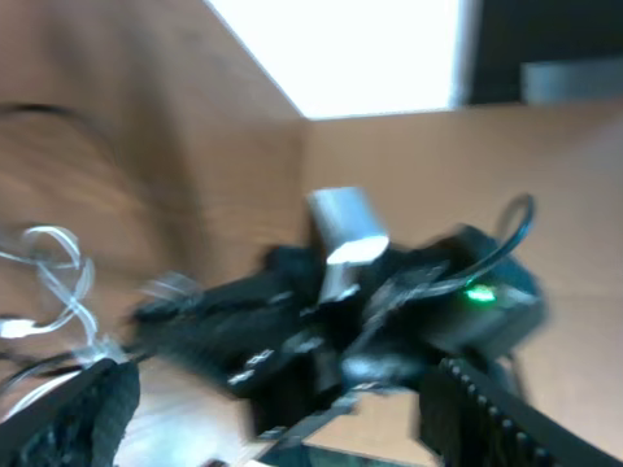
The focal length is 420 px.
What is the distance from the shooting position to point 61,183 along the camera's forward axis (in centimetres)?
39.2

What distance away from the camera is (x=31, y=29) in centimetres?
35.6

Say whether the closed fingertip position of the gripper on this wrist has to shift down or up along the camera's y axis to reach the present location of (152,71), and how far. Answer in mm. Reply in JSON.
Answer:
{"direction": "up", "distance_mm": 237}

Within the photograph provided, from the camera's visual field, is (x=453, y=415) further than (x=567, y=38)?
No

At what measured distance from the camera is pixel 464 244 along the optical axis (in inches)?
9.43

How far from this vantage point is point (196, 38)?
0.611 m

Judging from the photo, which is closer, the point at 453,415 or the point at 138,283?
the point at 453,415

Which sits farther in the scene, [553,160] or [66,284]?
[553,160]

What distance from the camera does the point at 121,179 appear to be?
471 mm

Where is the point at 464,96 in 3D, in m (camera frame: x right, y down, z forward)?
(0.351, -0.317, 1.001)

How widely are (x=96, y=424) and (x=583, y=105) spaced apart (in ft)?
3.578

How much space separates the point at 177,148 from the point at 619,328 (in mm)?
905

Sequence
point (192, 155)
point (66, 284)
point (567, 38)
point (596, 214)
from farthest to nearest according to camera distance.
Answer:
point (596, 214)
point (567, 38)
point (192, 155)
point (66, 284)

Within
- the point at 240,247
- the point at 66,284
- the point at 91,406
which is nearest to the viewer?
the point at 91,406

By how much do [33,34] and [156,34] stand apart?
0.189 m

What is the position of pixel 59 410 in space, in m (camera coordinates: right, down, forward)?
(-0.041, 0.029, 0.066)

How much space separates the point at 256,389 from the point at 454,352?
0.124 metres

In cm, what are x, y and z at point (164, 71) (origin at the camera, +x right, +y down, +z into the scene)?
(-19.4, -21.2, 53.9)

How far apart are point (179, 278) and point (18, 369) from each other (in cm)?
25.3

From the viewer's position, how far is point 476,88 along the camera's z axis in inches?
38.83

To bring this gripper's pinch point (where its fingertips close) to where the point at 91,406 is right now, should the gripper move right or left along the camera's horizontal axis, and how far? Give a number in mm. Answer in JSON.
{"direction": "left", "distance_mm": 34}

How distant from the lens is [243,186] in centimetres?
77.6

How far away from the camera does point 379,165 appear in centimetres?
105.0

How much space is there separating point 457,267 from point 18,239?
1.166 feet

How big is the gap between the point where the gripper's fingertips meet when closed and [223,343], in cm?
11.2

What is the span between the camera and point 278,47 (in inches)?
31.15

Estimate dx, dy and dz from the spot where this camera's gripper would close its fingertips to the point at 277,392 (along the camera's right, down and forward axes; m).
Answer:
(-0.011, 0.051, 0.129)
